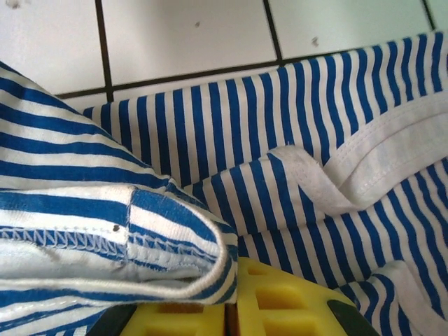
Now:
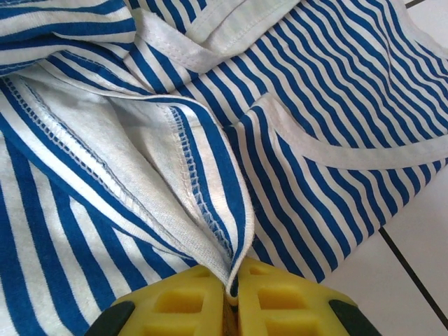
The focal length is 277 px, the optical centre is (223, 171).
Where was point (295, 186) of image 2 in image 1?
out of view
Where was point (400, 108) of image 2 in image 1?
out of view
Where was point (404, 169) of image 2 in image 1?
out of view
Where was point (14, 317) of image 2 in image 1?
out of view
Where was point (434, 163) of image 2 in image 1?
out of view
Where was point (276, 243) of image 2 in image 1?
out of view
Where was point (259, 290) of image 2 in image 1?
on the gripper
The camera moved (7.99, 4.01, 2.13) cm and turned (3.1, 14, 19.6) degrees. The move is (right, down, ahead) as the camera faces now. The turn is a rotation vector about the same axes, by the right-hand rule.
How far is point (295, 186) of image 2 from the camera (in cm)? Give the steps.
Same point in image 1: out of view, so can't triangulate
Estimated depth ≈ 13.9 cm
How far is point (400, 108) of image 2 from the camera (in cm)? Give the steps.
Same point in image 1: out of view, so can't triangulate
Estimated depth ≈ 17.3 cm
